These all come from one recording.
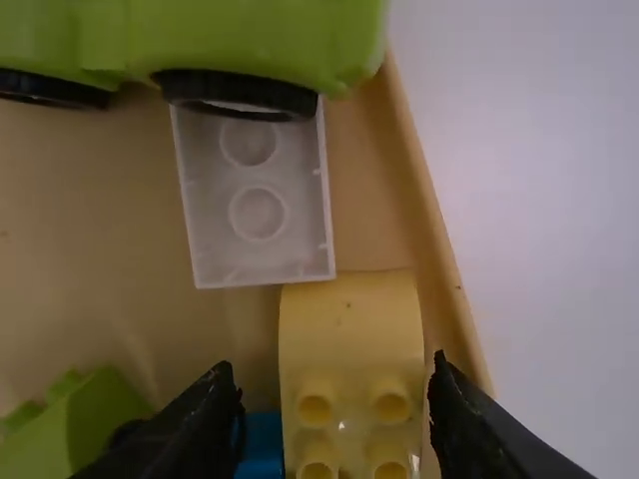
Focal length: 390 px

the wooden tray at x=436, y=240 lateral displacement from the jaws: Right: 3 cm.
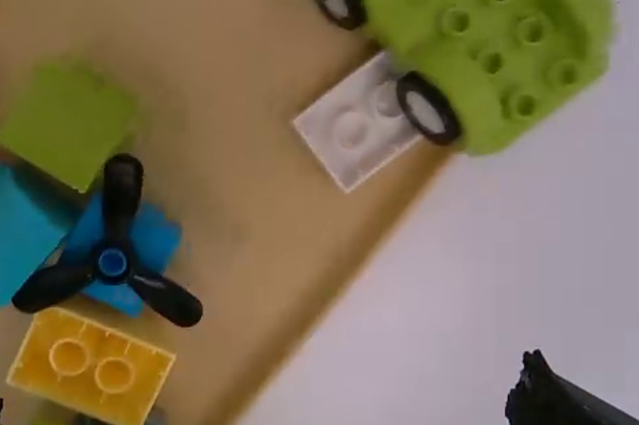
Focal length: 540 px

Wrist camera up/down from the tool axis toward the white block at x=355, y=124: Up.
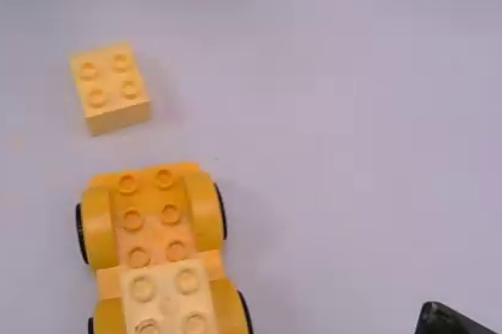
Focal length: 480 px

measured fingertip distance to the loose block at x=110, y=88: 15 cm.
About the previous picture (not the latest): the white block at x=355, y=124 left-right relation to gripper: Right.
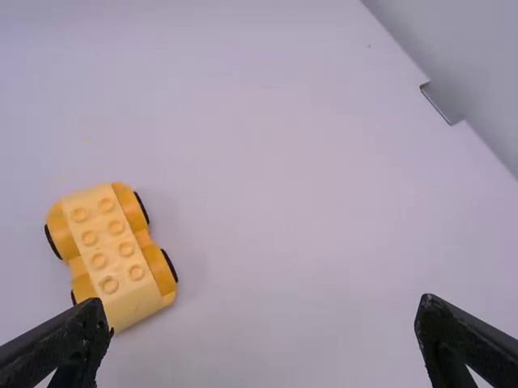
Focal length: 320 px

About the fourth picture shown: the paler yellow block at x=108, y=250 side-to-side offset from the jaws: Left: 9 cm.
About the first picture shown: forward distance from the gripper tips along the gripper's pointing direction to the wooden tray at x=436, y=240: 2 cm.
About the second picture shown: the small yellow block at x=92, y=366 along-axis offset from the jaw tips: 7 cm.
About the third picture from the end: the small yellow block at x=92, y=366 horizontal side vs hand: Left.
